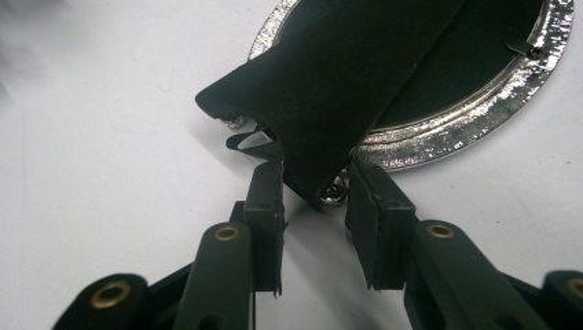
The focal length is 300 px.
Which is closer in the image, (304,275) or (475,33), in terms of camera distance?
(304,275)

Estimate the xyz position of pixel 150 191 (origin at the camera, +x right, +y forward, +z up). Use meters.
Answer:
(-0.061, 0.129, -0.012)

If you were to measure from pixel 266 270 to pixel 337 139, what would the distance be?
48 millimetres

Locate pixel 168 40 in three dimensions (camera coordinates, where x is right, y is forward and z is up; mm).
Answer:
(-71, 173, 72)

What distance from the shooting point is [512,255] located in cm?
9.8

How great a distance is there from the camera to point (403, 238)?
6.9cm

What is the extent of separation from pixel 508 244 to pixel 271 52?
113 mm

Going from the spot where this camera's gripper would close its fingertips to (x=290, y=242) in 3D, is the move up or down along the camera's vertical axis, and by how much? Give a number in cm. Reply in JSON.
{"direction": "down", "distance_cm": 2.2}

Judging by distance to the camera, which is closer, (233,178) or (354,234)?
(354,234)

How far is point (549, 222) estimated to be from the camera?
0.333 ft

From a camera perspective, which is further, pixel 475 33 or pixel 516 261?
pixel 475 33

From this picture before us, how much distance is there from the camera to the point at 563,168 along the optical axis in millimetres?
109

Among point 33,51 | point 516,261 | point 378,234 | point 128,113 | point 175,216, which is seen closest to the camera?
point 378,234

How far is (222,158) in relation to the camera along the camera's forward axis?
0.131 m

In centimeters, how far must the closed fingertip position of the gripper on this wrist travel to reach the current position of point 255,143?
3.4

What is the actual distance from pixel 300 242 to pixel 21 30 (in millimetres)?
233

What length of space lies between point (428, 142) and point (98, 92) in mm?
167

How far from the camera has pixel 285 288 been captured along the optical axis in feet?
0.341

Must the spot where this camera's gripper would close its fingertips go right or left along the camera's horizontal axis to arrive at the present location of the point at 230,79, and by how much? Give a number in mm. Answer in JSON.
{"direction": "left", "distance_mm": 32}

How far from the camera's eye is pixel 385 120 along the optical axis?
0.110m

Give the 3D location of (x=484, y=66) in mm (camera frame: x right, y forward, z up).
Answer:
(79, 121, 40)

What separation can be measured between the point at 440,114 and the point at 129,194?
0.437 ft

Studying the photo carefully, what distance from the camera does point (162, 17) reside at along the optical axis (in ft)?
0.602

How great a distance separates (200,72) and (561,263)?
6.66 inches

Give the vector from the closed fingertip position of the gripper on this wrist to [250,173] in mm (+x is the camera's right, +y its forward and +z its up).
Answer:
(-26, 14, 3)

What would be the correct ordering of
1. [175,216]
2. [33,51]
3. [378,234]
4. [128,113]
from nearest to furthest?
[378,234] < [175,216] < [128,113] < [33,51]

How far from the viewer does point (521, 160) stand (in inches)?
4.42
